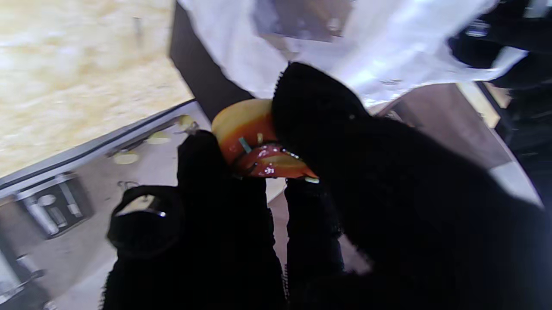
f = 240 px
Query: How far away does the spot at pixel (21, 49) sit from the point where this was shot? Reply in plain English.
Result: The spot at pixel (21, 49) is at a depth of 21.6 cm.
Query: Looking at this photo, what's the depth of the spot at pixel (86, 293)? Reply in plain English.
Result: The estimated depth of the spot at pixel (86, 293) from the camera is 41.7 cm.
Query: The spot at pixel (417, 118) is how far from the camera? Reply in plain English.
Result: Seen from the camera, the spot at pixel (417, 118) lies at a depth of 93.6 cm.
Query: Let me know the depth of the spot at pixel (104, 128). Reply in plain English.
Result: The distance between the lens and the spot at pixel (104, 128) is 44.8 cm.
